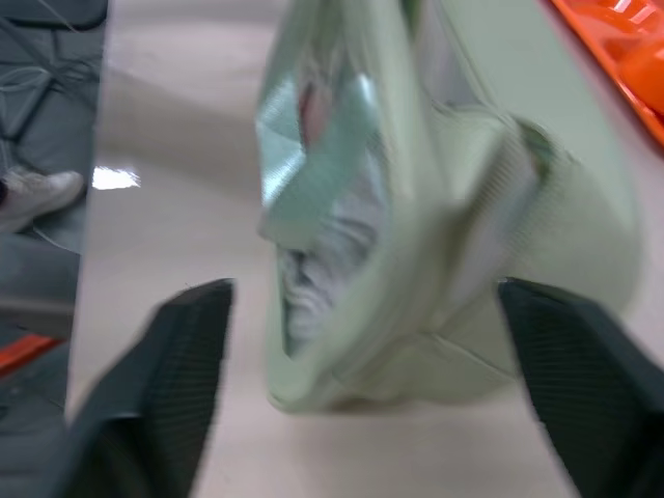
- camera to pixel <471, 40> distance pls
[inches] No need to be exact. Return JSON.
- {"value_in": 5}
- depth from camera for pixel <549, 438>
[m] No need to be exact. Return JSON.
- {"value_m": 0.08}
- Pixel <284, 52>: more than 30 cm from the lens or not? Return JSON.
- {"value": false}
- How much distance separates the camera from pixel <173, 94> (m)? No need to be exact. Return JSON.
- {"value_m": 0.34}
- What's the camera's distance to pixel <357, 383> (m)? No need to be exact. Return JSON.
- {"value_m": 0.15}
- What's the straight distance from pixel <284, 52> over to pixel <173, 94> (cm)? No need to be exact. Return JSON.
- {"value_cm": 15}
